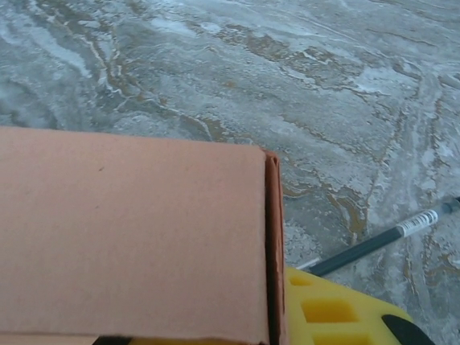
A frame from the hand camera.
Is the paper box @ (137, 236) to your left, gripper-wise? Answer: yes
